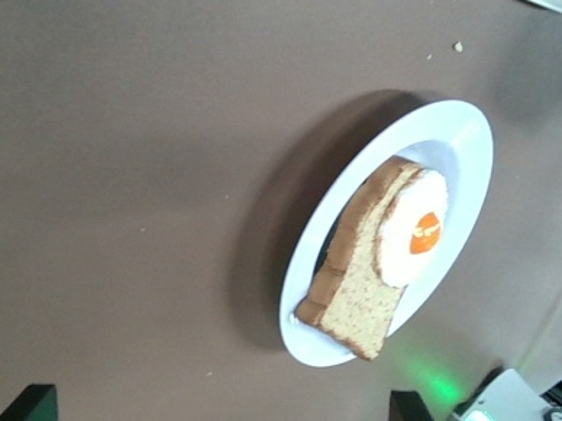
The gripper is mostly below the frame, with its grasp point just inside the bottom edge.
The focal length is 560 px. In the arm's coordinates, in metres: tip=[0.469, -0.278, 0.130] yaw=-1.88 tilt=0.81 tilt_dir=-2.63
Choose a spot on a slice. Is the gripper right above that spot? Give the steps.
Slice: pixel (349, 303)
Where the gripper would land: (50, 210)
Gap right in the picture ≈ 0.165 m
Gap up in the picture ≈ -0.129 m
Picture right, in the arm's axes = (cos(yaw), sin(yaw)) = (cos(-1.88), sin(-1.88)) = (-0.304, -0.953)
Picture up, in the arm's axes = (-sin(yaw), cos(yaw)) = (0.953, -0.304)
Move = gap right × picture right + gap up × picture up = 0.165 × (-0.304, -0.953) + (-0.129) × (0.953, -0.304) = (-0.173, -0.118) m
New position = tip + move = (0.469, -0.278) + (-0.173, -0.118) = (0.296, -0.396) m
Length of the move = √((-0.173)² + (-0.118)²) = 0.209 m
Lined up (within 0.02 m)? 0.209 ≥ 0.02, so no
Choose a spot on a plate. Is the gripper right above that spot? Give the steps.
Plate: pixel (446, 135)
Where the gripper would land: (50, 210)
Gap right in the picture ≈ 0.260 m
Gap up in the picture ≈ -0.036 m (measured parallel to the ground, though from here the point appears above the landing spot)
Picture right, in the arm's axes = (cos(yaw), sin(yaw)) = (cos(-1.88), sin(-1.88)) = (-0.304, -0.953)
Picture up, in the arm's axes = (-sin(yaw), cos(yaw)) = (0.953, -0.304)
Move = gap right × picture right + gap up × picture up = 0.260 × (-0.304, -0.953) + (-0.036) × (0.953, -0.304) = (-0.113, -0.237) m
New position = tip + move = (0.469, -0.278) + (-0.113, -0.237) = (0.356, -0.515) m
Length of the move = √((-0.113)² + (-0.237)²) = 0.263 m
Lined up (within 0.02 m)? 0.263 ≥ 0.02, so no
